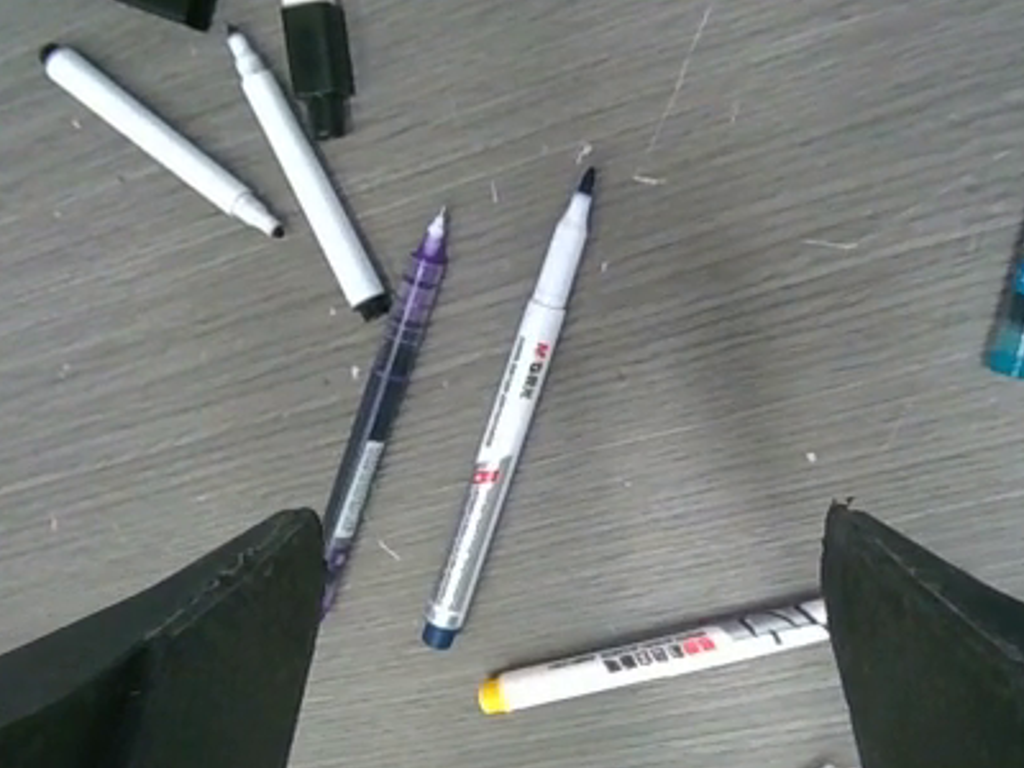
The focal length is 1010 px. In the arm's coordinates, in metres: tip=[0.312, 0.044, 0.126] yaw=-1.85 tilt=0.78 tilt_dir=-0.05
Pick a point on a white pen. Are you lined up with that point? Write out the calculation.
White pen: pixel (70, 70)
Where the gripper would land, going straight down: (666, 420)
Error right in the image ≈ -0.162 m
Error up in the image ≈ 0.094 m
Image right, in the arm's axes = (cos(yaw), sin(yaw)) = (cos(-1.85), sin(-1.85)) = (-0.276, -0.961)
Image up, in the arm's axes = (-sin(yaw), cos(yaw)) = (0.961, -0.276)
Move = error right · image right + error up · image up = -0.162 · (-0.276, -0.961) + 0.094 · (0.961, -0.276) = (0.135, 0.130) m
Goal = tip + move = (0.312, 0.044) + (0.135, 0.130) = (0.447, 0.174) m
Length of the move = √(0.135² + 0.130²) = 0.187 m
Lined up (within 0.02 m)? 0.187 ≥ 0.02, so no
